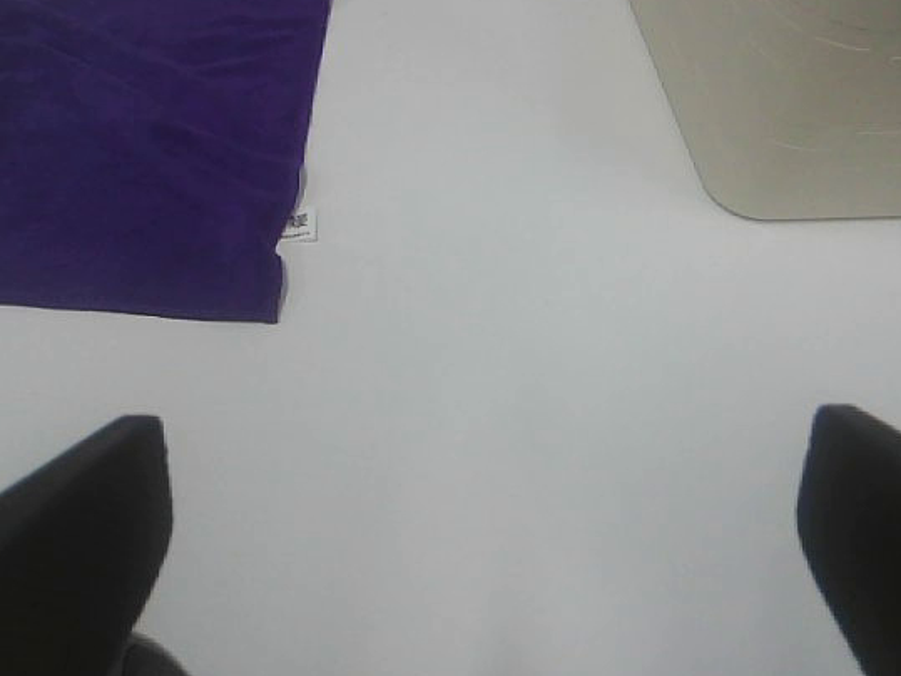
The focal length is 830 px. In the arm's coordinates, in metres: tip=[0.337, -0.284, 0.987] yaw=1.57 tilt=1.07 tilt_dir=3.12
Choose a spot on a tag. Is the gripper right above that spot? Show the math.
Tag: pixel (298, 226)
Going straight down, the gripper lands: below the picture
Offset right in the picture ≈ -0.081 m
Offset up in the picture ≈ 0.252 m
Picture right, in the arm's axes = (cos(yaw), sin(yaw)) = (cos(1.57), sin(1.57)) = (0.001, 1.000)
Picture up, in the arm's axes = (-sin(yaw), cos(yaw)) = (-1.000, 0.001)
Move = offset right · picture right + offset up · picture up = -0.081 · (0.001, 1.000) + 0.252 · (-1.000, 0.001) = (-0.252, -0.081) m
New position = tip + move = (0.337, -0.284) + (-0.252, -0.081) = (0.085, -0.365) m
Distance to move = √((-0.252)² + (-0.081)²) = 0.265 m
Lined up (within 0.02 m)? 0.265 ≥ 0.02, so no
